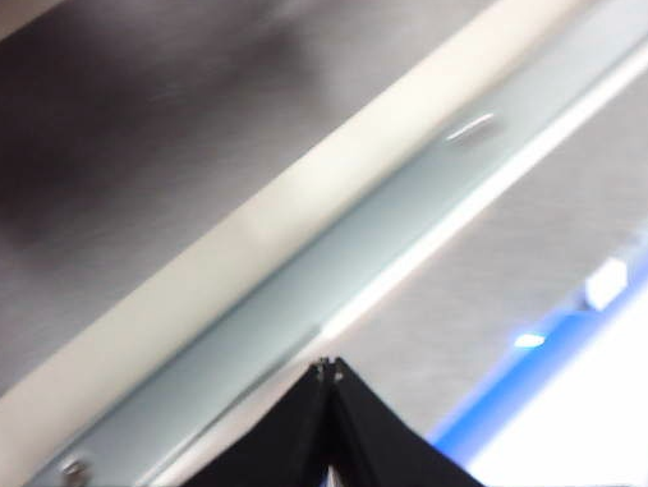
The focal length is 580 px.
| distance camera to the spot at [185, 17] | 24.9 cm. |
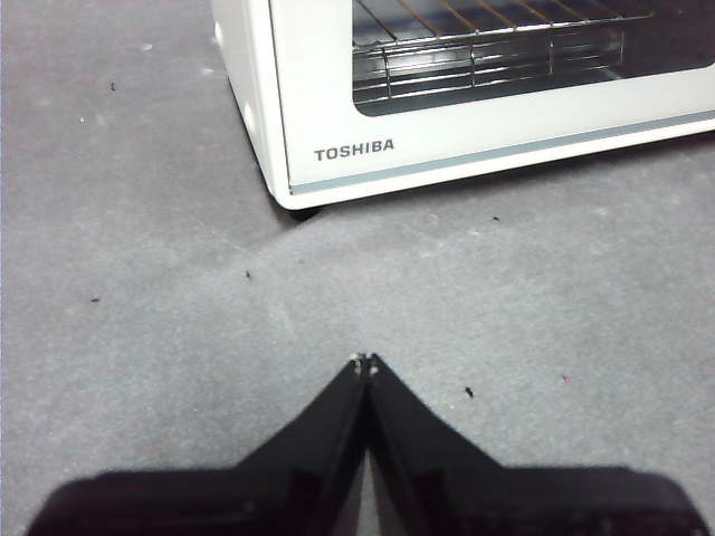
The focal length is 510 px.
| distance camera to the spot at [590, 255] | 27.6 cm. |
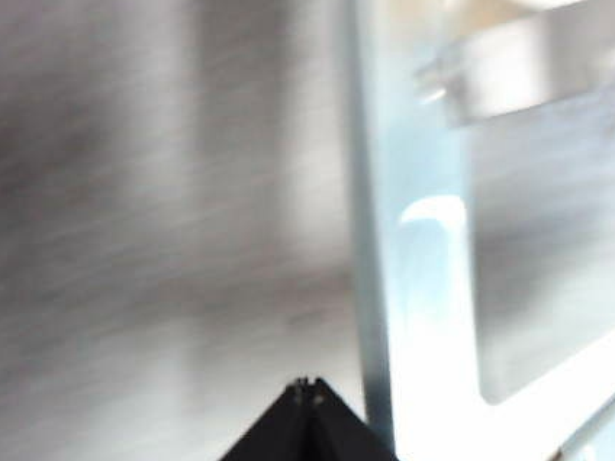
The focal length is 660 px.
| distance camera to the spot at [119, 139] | 13.4 cm. |
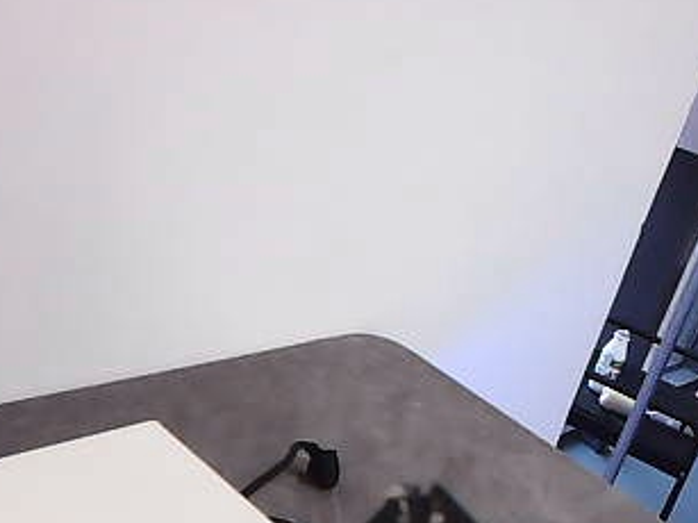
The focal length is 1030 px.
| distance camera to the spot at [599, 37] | 131.8 cm. |
